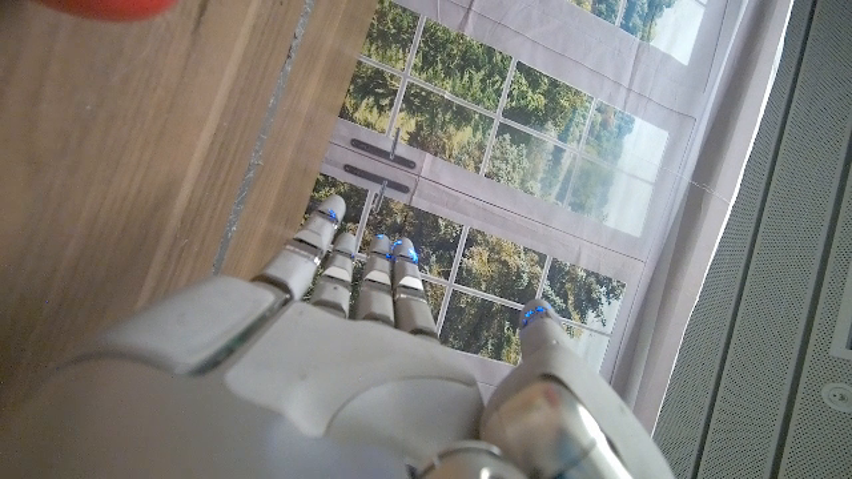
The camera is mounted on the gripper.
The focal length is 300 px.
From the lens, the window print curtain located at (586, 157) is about 0.643 meters away.
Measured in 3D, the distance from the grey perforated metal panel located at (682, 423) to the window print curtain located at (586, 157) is 1.212 meters.
